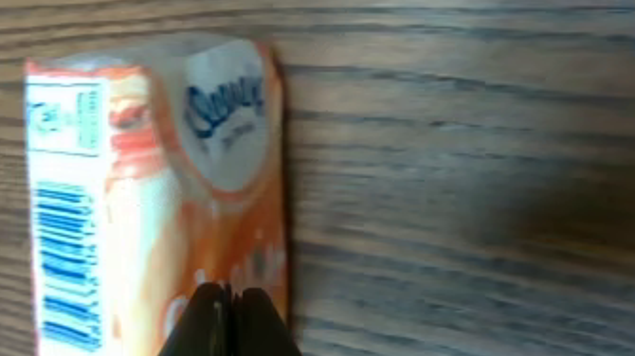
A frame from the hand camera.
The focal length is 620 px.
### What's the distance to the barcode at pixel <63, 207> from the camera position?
0.094 metres

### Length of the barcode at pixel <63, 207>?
0.025 metres

